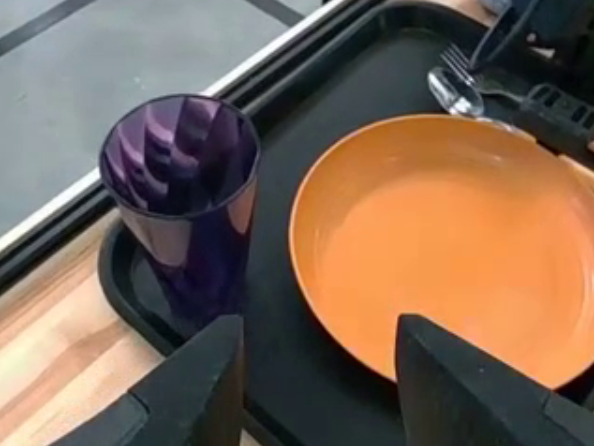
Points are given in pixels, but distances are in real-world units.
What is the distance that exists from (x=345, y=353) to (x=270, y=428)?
0.257 feet

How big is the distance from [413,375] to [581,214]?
0.453 m

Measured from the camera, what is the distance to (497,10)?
0.654 meters

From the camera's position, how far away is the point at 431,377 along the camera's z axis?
0.088 m

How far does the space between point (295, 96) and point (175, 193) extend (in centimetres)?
23.8

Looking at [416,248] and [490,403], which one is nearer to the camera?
[490,403]

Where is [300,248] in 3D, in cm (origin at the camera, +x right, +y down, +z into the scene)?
(0.2, 2.0, 46.9)

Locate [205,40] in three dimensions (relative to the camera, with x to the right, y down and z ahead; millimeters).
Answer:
(-304, -600, 2001)

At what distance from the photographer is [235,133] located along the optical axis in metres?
0.366

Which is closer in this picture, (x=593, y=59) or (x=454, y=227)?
(x=593, y=59)

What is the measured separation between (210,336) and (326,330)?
0.333 metres

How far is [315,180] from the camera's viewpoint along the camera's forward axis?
1.630 ft

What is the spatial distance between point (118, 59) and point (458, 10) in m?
1.491

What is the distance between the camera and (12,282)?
46.1 centimetres

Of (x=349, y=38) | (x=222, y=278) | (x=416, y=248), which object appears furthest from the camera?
(x=349, y=38)

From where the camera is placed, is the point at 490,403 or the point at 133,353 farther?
the point at 133,353

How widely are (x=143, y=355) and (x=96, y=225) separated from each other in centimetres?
12.1

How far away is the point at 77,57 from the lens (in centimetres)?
192.8

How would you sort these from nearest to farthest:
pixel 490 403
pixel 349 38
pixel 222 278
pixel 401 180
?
pixel 490 403, pixel 222 278, pixel 401 180, pixel 349 38

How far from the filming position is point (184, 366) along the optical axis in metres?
0.081

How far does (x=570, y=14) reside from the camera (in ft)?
1.333

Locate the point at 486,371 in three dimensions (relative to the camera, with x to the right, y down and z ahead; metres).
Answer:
(0.025, 0.020, 0.082)

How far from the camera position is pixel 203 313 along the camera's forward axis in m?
0.451
